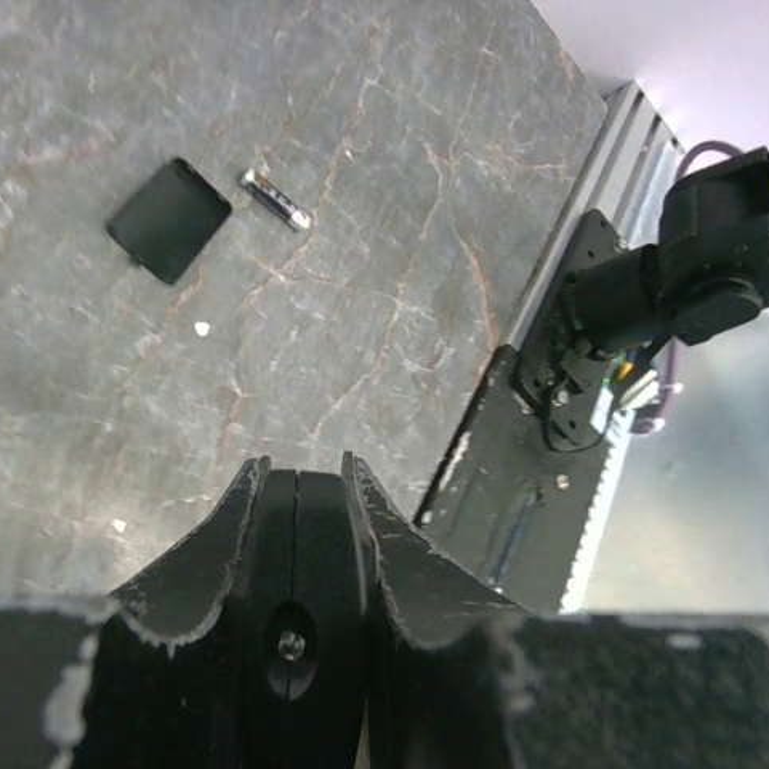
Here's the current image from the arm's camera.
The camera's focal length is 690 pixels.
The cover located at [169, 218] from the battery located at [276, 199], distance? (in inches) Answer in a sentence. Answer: The Euclidean distance from the cover located at [169, 218] to the battery located at [276, 199] measures 2.5 in.
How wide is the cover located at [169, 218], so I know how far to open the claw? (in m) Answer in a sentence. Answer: The real-world width of the cover located at [169, 218] is close to 0.040 m.
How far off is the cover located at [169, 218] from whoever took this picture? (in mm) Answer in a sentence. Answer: The depth of the cover located at [169, 218] is 325 mm.
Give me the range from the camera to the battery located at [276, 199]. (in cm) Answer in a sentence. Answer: The estimated depth of the battery located at [276, 199] from the camera is 36.0 cm.
